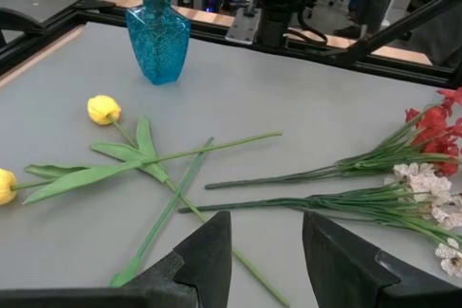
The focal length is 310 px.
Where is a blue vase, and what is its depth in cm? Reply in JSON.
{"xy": [158, 27], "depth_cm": 40.4}
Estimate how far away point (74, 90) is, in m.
0.421
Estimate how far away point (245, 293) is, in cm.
25.1
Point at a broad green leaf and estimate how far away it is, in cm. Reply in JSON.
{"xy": [85, 176], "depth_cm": 29.1}
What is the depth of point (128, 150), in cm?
33.6
